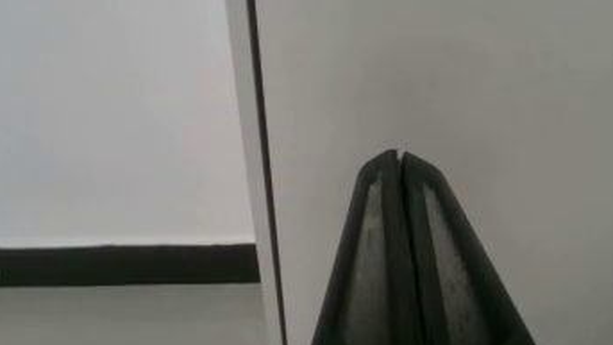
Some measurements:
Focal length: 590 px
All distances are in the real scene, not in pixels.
Tell me how far it is between the spot at (134, 344) and the spot at (208, 42).
41.8 cm
Tell me how far it is between the spot at (8, 294) and the spot at (360, 127).
73.0 cm
Tell me how far it is between the spot at (109, 177) and the spot at (276, 49).
51.9 cm
How far from the camera would you say the spot at (8, 294) is?
86.3 cm
Need to know the nearer one: the spot at (109, 177) or the spot at (276, 49).
the spot at (276, 49)
How far from the camera would you say the spot at (27, 254) is?
83.2 cm
Estimate the distance from the camera to the spot at (134, 344).
79.2 cm
What distance separates the spot at (360, 127) from the camera?
32.8 cm
